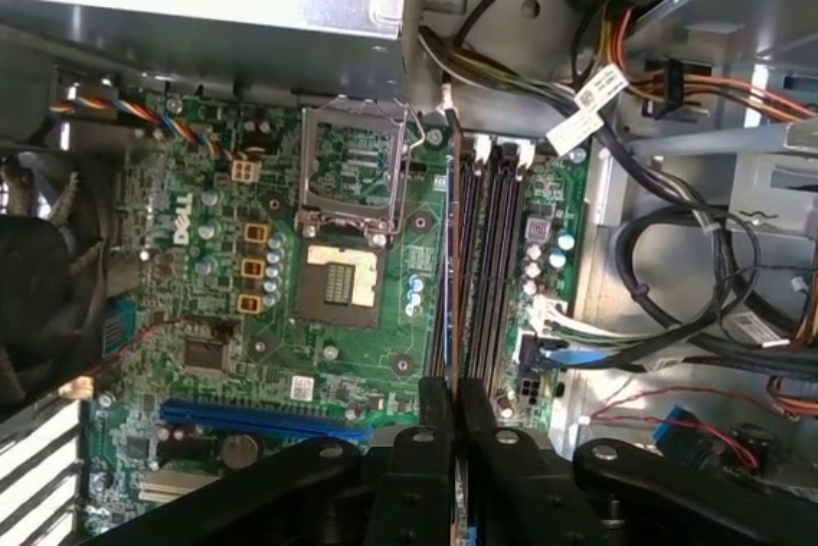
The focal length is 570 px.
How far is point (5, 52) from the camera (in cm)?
20.7
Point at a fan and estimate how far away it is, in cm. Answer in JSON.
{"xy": [26, 268], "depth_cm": 19.4}
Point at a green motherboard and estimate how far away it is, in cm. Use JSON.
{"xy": [278, 323], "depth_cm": 29.7}
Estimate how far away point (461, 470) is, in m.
0.129
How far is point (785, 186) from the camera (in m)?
0.243
